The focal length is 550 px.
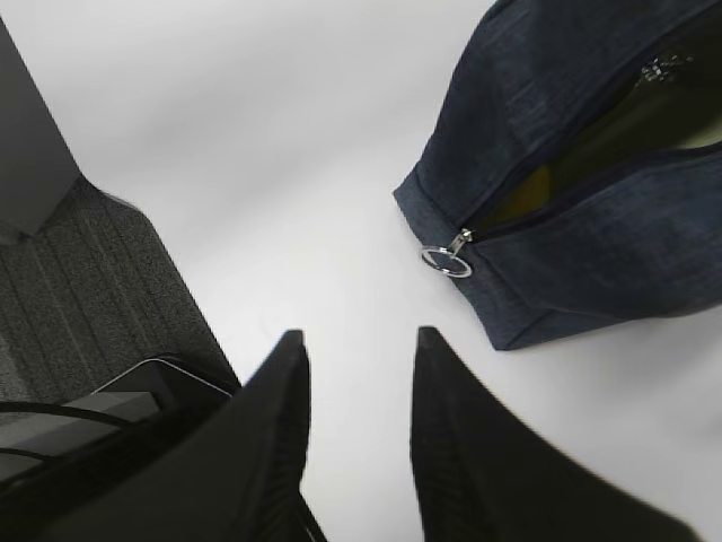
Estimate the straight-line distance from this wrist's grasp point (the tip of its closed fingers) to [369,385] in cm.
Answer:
23.0

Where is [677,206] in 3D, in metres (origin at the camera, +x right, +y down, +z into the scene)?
(0.099, -0.014, 0.176)

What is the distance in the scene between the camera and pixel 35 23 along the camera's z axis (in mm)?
459

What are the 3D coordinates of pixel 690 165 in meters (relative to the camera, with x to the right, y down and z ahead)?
(0.110, -0.029, 0.188)

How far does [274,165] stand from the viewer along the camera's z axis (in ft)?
1.31

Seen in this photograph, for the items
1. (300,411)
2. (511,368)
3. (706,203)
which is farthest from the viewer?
(511,368)

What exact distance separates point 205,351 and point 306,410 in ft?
3.31

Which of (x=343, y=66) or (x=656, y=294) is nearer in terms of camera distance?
(x=656, y=294)

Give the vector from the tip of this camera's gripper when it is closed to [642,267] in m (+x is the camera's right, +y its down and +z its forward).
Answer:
(0.091, -0.020, 0.059)

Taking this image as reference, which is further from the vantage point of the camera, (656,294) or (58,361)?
(58,361)

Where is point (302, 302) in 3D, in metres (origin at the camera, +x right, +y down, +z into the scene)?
(-0.040, 0.034, 0.364)

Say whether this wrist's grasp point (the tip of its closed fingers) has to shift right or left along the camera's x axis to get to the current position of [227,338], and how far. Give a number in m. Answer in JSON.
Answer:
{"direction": "left", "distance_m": 0.087}

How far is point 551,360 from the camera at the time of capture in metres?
0.34

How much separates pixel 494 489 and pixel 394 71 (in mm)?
384

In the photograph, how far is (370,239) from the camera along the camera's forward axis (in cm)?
37.5

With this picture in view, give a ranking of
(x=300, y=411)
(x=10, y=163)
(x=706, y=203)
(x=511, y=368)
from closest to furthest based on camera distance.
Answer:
(x=300, y=411) → (x=706, y=203) → (x=511, y=368) → (x=10, y=163)

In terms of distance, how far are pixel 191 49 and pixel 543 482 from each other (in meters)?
0.44

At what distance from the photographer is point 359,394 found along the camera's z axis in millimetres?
343

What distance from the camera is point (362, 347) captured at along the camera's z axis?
1.155 feet

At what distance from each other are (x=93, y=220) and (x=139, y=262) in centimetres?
14.3

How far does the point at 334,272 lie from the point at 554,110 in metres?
0.20

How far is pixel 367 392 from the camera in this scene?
13.50 inches

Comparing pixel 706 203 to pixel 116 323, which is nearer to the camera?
pixel 706 203

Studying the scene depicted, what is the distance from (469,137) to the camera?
22.1 cm

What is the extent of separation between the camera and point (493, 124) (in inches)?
8.16

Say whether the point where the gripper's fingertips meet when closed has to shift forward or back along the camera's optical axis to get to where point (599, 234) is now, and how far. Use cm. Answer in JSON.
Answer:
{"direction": "forward", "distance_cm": 6.5}

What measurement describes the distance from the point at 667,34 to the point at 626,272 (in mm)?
96
